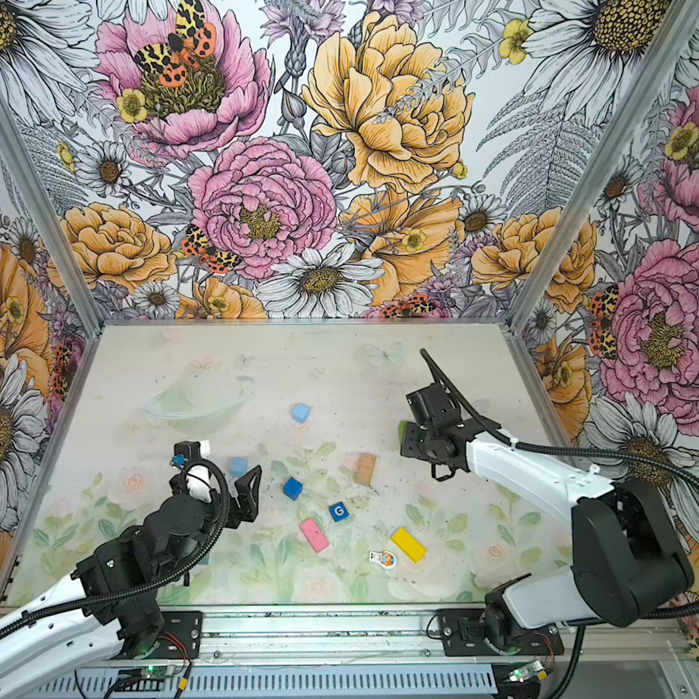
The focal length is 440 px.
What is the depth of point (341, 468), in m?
0.958
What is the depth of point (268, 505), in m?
0.908
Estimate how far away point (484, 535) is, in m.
0.865
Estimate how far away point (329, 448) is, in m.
0.987
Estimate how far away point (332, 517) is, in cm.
88.9
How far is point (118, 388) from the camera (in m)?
1.095
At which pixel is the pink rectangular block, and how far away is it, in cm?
(311, 529), 86.4 cm
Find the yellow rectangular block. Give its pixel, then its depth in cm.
(402, 534), 85.8 cm
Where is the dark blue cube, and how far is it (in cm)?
(292, 488), 91.3 cm
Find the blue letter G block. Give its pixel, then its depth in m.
(338, 511), 0.883 m
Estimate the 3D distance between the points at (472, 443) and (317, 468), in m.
0.407
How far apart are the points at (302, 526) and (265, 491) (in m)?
0.106
